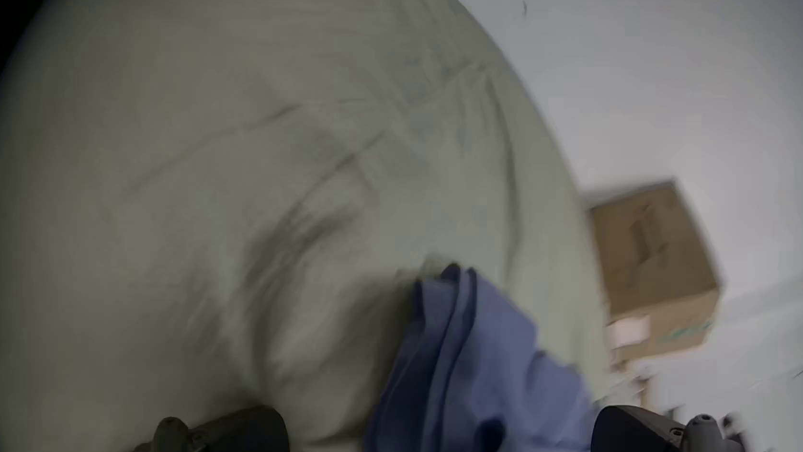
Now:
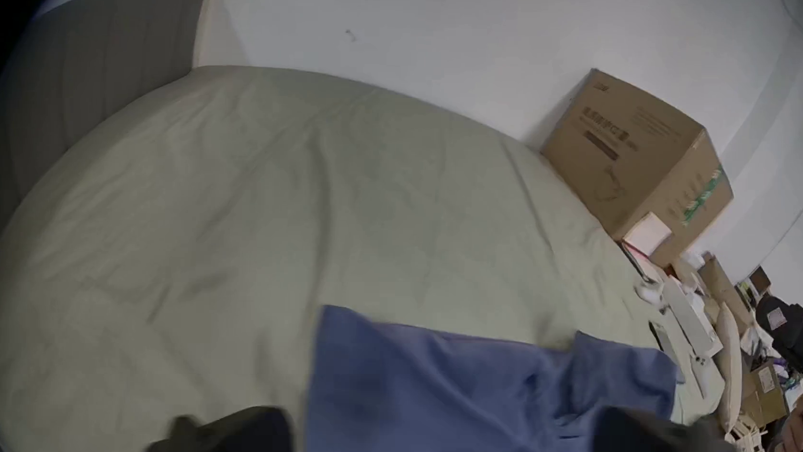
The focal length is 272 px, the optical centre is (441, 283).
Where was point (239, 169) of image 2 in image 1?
[440, 94]
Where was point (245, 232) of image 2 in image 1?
[465, 167]
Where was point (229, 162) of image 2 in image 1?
[427, 80]
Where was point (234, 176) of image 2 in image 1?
[438, 98]
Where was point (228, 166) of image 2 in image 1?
[428, 83]
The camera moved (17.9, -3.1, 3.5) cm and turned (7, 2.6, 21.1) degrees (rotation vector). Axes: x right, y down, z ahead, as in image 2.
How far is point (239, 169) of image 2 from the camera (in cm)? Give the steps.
In image 1: (440, 94)
Lens distortion: too large to triangulate
Estimated depth ~ 28.2 cm
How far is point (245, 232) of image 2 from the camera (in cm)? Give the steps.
In image 1: (465, 167)
Lens distortion: too large to triangulate
Estimated depth ~ 23.4 cm
